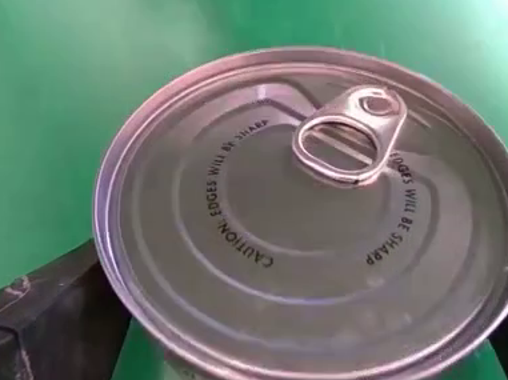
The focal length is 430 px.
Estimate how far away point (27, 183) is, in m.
0.124
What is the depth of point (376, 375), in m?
0.066
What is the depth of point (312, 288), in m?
0.074
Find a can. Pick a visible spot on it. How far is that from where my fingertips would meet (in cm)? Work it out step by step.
Where the fingertips would meet: at (312, 248), depth ~ 10.9 cm
Can: at (314, 211), depth ~ 8.1 cm
Ahead = object depth - fingertip depth = 8.1 - 10.9 = -2.8 cm
Right of the fingertips ~ -0.2 cm
Down from the fingertips ~ -1.2 cm
Straight-line distance = sqrt(ahead**2 + right**2 + down**2) = sqrt((-2.8)**2 + (-0.2)**2 + (-1.2)**2) = 3.1 cm
